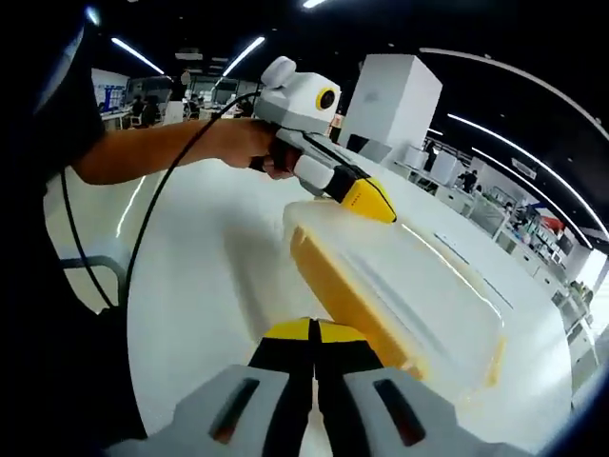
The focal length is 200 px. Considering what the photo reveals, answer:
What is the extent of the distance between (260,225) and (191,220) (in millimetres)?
98

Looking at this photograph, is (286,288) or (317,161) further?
(286,288)

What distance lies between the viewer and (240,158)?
195 millimetres

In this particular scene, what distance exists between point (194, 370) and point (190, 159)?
0.207 meters

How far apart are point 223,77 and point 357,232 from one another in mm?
6985

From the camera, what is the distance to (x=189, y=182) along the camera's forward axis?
31.9 centimetres

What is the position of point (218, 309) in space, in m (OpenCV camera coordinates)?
(-0.082, 0.066, 0.147)

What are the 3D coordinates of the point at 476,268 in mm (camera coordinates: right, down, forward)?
(395, 90, 371)

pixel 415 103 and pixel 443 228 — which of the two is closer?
pixel 443 228

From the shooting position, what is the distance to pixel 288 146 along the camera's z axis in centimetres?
17.2

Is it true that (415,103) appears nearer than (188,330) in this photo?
No

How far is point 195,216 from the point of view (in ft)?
0.794

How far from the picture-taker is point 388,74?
2.341 meters

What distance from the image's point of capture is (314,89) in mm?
159

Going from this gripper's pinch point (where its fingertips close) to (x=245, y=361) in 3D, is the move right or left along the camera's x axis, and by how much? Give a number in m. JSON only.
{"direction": "left", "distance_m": 0.063}

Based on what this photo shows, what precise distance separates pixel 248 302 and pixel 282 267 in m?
0.061

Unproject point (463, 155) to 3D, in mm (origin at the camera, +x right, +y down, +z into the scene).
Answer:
(4436, -2268, 4473)

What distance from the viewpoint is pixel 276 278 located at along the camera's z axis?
0.653 ft

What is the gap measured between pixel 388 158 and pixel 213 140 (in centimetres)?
311.9

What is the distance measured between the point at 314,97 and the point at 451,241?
501mm

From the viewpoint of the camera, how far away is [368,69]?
2.618m

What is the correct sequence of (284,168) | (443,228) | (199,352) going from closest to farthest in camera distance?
(199,352) → (284,168) → (443,228)

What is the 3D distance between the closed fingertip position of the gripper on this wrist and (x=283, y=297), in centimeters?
6.9

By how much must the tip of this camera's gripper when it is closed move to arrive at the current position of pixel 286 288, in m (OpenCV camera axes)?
(-0.039, 0.001, 0.064)

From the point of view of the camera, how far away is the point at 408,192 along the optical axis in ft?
2.552

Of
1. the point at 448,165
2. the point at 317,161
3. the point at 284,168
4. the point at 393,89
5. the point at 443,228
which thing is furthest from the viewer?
the point at 393,89

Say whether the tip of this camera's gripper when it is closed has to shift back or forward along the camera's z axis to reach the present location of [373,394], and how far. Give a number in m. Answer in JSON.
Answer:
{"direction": "back", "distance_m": 0.083}
